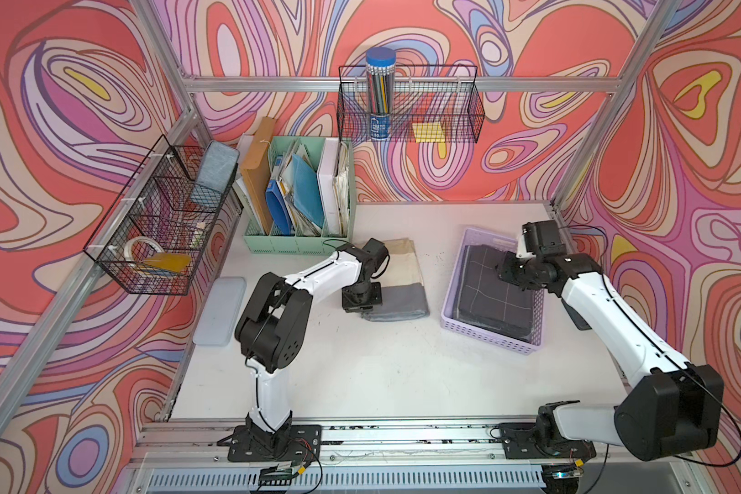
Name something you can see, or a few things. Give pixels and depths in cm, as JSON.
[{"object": "white binder in organizer", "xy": [329, 159], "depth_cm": 97.6}, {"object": "brown envelope folder", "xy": [256, 168], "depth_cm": 83.8}, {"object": "yellow sticky notes", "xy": [434, 131], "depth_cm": 93.0}, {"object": "blue folder in organizer", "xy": [279, 207], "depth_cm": 99.7}]
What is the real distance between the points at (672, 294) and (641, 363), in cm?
47.1
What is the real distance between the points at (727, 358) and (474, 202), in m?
0.786
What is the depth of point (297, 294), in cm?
51.8
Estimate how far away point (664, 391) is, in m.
0.400
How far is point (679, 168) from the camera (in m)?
0.748
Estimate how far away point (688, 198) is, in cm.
73.5
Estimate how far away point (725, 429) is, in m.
0.659
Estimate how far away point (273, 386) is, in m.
0.564
